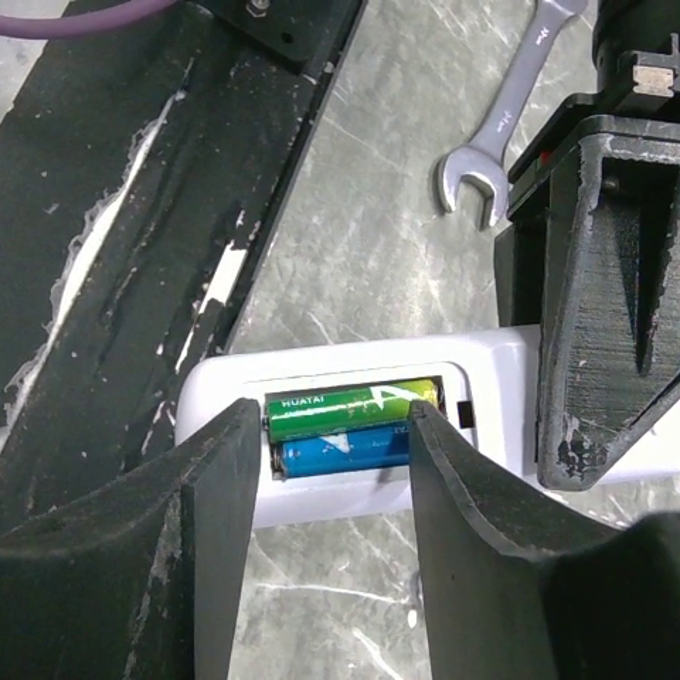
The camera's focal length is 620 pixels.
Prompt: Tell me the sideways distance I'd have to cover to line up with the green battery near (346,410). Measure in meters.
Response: 0.004 m right

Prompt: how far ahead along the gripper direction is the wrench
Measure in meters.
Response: 0.228 m

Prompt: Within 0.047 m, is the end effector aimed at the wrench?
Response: no

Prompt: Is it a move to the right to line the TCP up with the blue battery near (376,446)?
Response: yes

